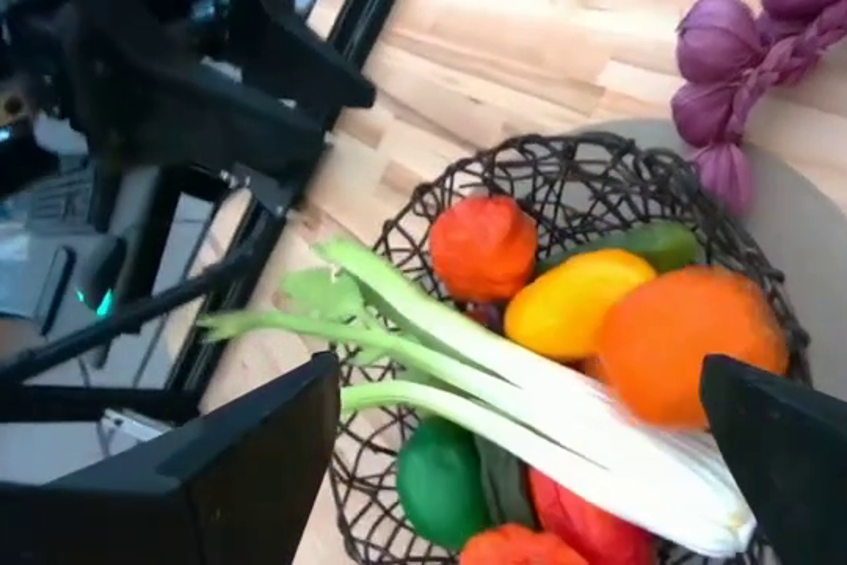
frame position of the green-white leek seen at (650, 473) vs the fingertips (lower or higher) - Lower
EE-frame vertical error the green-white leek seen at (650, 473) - Down 4.5 in
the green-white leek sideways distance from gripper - Right 2.8 in
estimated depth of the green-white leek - 9.6 in
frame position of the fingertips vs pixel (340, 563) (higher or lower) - Higher
